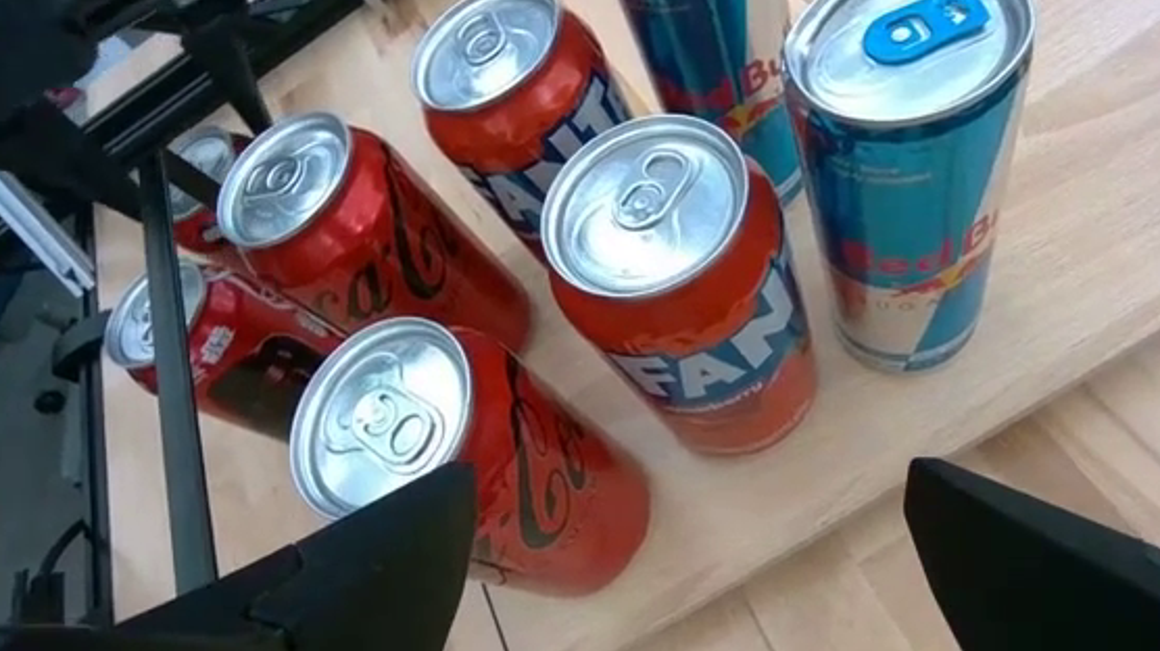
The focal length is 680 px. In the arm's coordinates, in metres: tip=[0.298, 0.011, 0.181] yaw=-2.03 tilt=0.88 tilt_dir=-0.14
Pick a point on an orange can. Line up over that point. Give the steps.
Orange can: pixel (666, 245)
Spot straight below the gripper: (825, 614)
Offset right in the picture ≈ -0.012 m
Offset up in the picture ≈ 0.068 m
Picture right, in the arm's axes = (cos(yaw), sin(yaw)) = (cos(-2.03), sin(-2.03)) = (-0.443, -0.896)
Picture up, in the arm's axes = (-sin(yaw), cos(yaw)) = (0.896, -0.443)
Move = offset right · picture right + offset up · picture up = -0.012 · (-0.443, -0.896) + 0.068 · (0.896, -0.443) = (0.066, -0.019) m
Target = tip + move = (0.298, 0.011) + (0.066, -0.019) = (0.364, -0.008) m
Length of the move = √(0.066² + (-0.019)²) = 0.069 m
Lined up before the move (within 0.02 m)? 0.069 ≥ 0.02, so no
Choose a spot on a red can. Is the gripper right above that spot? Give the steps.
Red can: pixel (341, 228)
Spot straight below the gripper: (825, 614)
Offset right in the picture ≈ -0.122 m
Offset up in the picture ≈ 0.105 m
Picture right, in the arm's axes = (cos(yaw), sin(yaw)) = (cos(-2.03), sin(-2.03)) = (-0.443, -0.896)
Picture up, in the arm's axes = (-sin(yaw), cos(yaw)) = (0.896, -0.443)
Move = offset right · picture right + offset up · picture up = -0.122 · (-0.443, -0.896) + 0.105 · (0.896, -0.443) = (0.148, 0.063) m
Target = tip + move = (0.298, 0.011) + (0.148, 0.063) = (0.446, 0.074) m
Length of the move = √(0.148² + 0.063²) = 0.161 m
Lined up (within 0.02 m)? 0.161 ≥ 0.02, so no
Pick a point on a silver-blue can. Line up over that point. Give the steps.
Silver-blue can: pixel (906, 57)
Spot straight below the gripper: (825, 614)
Offset right in the picture ≈ 0.047 m
Offset up in the picture ≈ 0.095 m
Picture right, in the arm's axes = (cos(yaw), sin(yaw)) = (cos(-2.03), sin(-2.03)) = (-0.443, -0.896)
Picture up, in the arm's axes = (-sin(yaw), cos(yaw)) = (0.896, -0.443)
Move = offset right · picture right + offset up · picture up = 0.047 · (-0.443, -0.896) + 0.095 · (0.896, -0.443) = (0.064, -0.084) m
Target = tip + move = (0.298, 0.011) + (0.064, -0.084) = (0.362, -0.073) m
Length of the move = √(0.064² + (-0.084)²) = 0.106 m
Lined up before the move (within 0.02 m)? 0.106 ≥ 0.02, so no
